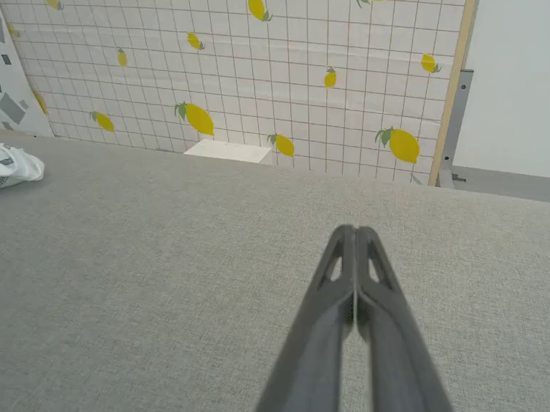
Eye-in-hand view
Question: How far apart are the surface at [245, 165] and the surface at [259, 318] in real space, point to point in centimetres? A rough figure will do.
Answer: Roughly 26cm.

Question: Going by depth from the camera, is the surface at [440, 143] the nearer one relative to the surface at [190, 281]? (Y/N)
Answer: N.

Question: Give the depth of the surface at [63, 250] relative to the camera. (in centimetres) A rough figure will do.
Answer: Roughly 35cm.

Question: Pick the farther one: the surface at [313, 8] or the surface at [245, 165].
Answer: The surface at [313, 8].

